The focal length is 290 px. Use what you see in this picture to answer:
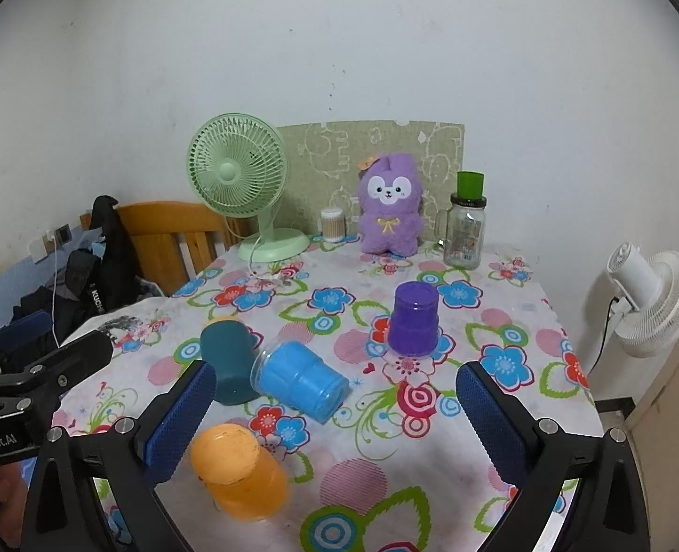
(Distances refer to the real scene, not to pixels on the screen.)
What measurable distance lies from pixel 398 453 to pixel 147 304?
777 mm

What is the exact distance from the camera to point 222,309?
0.465m

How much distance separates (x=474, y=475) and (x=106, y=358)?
11.56 inches

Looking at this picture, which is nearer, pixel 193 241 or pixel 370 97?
pixel 370 97

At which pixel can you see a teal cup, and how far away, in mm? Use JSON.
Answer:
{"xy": [230, 364], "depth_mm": 283}

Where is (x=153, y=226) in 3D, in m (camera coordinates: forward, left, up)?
(0.838, 0.638, 0.173)

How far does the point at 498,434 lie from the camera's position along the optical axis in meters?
0.071

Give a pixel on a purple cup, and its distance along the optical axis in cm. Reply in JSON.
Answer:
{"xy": [414, 319], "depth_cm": 32.1}

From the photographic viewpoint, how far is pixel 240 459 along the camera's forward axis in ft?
0.521

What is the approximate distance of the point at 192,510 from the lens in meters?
0.172

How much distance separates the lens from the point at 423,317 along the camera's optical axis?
0.319 metres

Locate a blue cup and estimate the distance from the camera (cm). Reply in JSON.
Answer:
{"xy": [300, 380], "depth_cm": 25.7}

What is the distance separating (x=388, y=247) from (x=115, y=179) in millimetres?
1045

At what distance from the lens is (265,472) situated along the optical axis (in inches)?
6.49

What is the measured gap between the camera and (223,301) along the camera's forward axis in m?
0.488

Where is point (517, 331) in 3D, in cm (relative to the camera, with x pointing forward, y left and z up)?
(36.5, -26.4, -8.1)

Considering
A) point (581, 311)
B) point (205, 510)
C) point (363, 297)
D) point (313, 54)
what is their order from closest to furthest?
point (205, 510) < point (363, 297) < point (313, 54) < point (581, 311)

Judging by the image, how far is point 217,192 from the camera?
0.519m

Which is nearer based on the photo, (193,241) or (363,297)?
(363,297)

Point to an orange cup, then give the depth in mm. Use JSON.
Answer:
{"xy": [239, 472], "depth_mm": 150}

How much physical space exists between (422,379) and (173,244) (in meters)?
0.891
